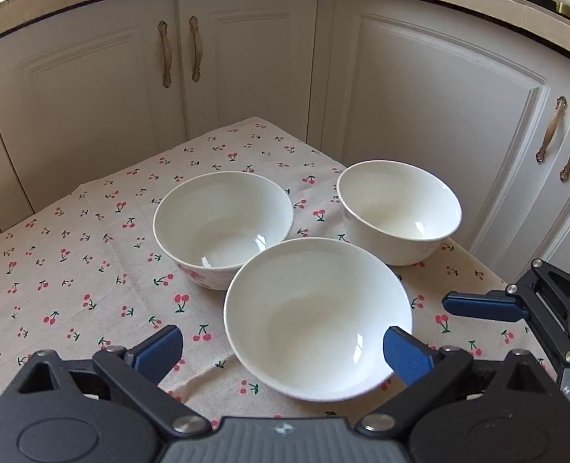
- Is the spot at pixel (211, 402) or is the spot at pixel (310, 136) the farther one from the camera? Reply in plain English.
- It would be the spot at pixel (310, 136).
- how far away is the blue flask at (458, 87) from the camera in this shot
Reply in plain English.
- This photo doesn't show any blue flask.
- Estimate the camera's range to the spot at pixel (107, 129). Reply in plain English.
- Around 0.543 m.
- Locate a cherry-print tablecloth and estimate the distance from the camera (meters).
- (49, 290), 0.240 m
